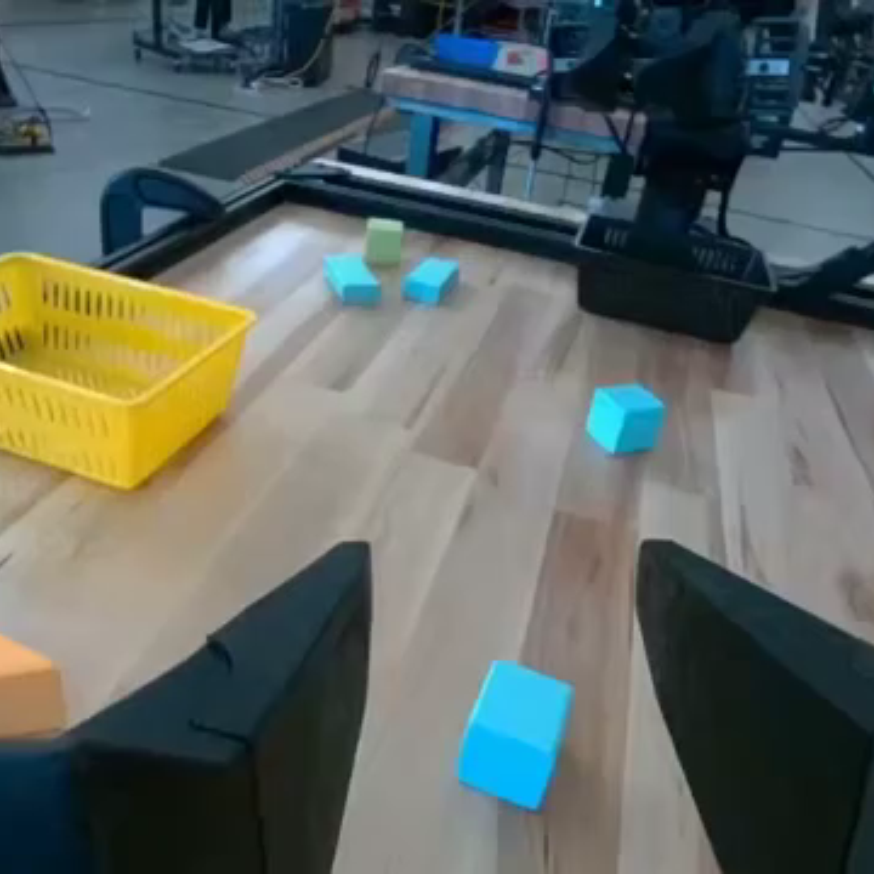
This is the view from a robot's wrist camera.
<question>Planning a pinch grasp: is the small teal cube @ 518,724 narrower than the 1.5 centimeters finger gap?
(A) No
(B) Yes</question>
<answer>A</answer>
<question>Whats the length of the small teal cube @ 518,724
(A) 14.5 centimeters
(B) 7.8 centimeters
(C) 4.2 centimeters
(D) 2.2 centimeters</question>
<answer>C</answer>
<question>The small teal cube @ 518,724 — depth?
(A) 25.3 centimeters
(B) 38.6 centimeters</question>
<answer>A</answer>
